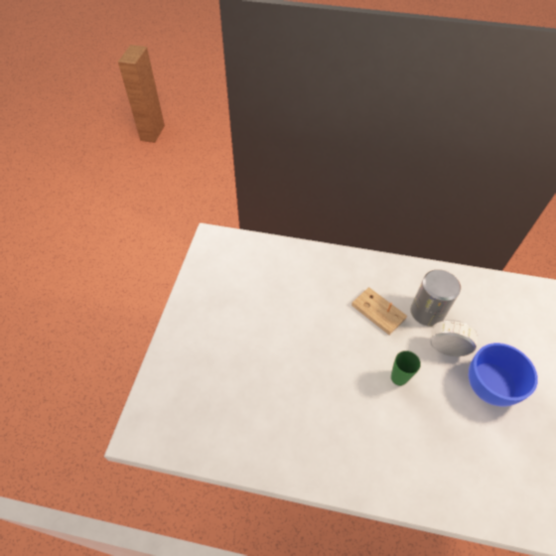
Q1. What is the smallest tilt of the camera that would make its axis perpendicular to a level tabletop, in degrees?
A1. approximately 36°

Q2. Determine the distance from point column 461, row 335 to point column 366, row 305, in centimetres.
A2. approximately 20 cm

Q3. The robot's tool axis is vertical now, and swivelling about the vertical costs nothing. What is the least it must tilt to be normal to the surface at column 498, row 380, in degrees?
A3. approximately 0°

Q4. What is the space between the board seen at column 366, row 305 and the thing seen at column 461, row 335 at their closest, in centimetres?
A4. approximately 6 cm

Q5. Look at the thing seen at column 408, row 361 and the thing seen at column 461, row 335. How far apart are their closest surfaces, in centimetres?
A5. approximately 7 cm

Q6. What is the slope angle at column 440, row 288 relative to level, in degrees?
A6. approximately 0°

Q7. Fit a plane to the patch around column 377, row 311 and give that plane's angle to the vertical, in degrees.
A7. approximately 90°

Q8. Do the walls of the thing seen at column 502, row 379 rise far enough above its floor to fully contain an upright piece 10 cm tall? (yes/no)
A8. no

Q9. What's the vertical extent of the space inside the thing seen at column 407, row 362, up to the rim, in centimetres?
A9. approximately 7 cm

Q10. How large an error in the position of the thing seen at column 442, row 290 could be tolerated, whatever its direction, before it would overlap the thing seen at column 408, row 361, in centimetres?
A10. approximately 11 cm

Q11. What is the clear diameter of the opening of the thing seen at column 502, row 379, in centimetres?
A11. approximately 10 cm

